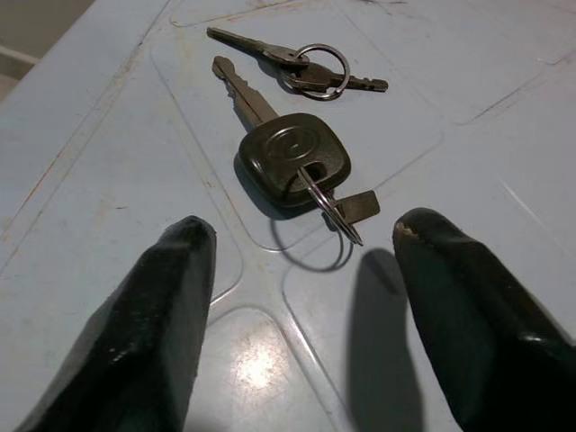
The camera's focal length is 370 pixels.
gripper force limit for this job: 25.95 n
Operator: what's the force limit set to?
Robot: 25.95 n
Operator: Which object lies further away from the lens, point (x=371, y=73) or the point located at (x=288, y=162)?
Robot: Point (x=371, y=73).
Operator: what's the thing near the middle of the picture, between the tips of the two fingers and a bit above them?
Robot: it's a key with a chunky black plastic head and a metal ring through it.
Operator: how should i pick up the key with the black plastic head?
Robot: grip it across the sides of its black head, and keep the jaws clear of the metal ring.
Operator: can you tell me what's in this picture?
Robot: two dark gripper fingers reach toward some keys on metal rings, lying on a scuffed pale surface with shallow grooves.
